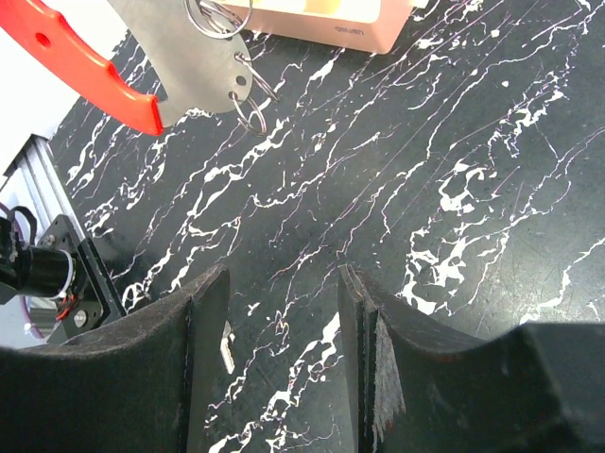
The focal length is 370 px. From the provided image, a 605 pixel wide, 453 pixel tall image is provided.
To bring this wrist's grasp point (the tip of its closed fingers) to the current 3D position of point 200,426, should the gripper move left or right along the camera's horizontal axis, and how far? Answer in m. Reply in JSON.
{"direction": "left", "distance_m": 0.021}

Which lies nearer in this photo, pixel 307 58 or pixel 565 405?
pixel 565 405

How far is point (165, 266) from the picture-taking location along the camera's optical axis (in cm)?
41.3

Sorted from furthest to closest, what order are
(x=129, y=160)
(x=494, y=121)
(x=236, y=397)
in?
(x=129, y=160), (x=236, y=397), (x=494, y=121)

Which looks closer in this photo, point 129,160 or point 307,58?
point 307,58

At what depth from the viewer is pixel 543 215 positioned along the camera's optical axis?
253 millimetres

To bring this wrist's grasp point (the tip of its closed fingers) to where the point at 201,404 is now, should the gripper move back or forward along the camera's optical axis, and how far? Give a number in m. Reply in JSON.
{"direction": "back", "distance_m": 0.045}

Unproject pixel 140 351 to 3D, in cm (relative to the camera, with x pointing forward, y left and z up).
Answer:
(6.4, 2.8, -2.1)

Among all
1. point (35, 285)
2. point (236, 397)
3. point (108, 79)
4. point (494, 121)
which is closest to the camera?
point (108, 79)

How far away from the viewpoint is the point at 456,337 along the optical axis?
7.3 centimetres

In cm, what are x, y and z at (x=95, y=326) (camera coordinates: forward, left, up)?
(44.2, 25.0, -11.5)

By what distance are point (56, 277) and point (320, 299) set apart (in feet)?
1.139

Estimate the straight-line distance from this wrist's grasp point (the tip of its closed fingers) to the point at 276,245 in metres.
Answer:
0.202

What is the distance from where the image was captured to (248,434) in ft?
1.038

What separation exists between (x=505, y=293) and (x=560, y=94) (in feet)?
0.492

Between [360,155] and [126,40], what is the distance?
0.473 m

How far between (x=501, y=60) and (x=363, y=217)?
6.51 inches

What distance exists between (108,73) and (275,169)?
216mm

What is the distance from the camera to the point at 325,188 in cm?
34.0

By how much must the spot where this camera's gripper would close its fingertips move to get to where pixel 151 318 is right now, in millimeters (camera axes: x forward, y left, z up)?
(-62, 28, -4)

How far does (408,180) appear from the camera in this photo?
0.305 meters

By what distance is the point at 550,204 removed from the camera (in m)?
0.253

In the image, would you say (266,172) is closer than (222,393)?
No

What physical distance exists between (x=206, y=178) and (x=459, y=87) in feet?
0.884

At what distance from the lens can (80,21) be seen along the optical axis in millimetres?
564

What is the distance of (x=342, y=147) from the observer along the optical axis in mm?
342

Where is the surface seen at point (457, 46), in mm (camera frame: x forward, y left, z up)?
(313, -131, 156)
